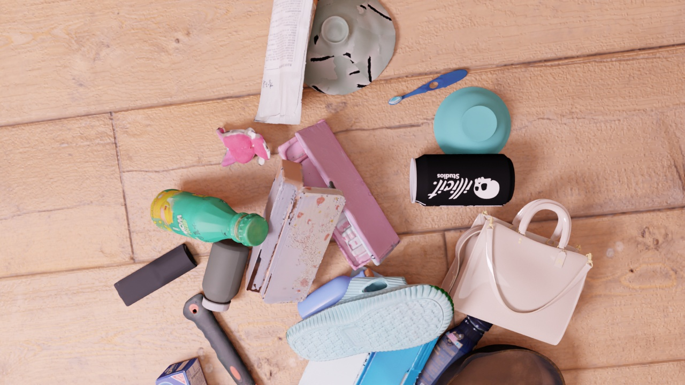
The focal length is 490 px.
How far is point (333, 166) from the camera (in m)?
0.696
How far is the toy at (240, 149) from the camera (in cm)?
77.6
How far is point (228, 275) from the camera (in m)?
0.757
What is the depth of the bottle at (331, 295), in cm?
77.7
